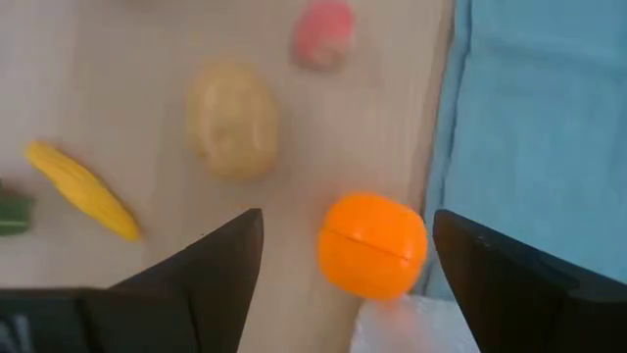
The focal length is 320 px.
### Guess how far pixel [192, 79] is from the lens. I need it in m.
0.17m

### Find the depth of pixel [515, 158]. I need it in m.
0.19m

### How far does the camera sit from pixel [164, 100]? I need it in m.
0.17m

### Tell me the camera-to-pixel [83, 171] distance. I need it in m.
0.16m

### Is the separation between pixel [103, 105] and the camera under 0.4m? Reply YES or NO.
YES

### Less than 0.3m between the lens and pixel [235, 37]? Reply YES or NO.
YES

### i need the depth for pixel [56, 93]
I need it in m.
0.16m

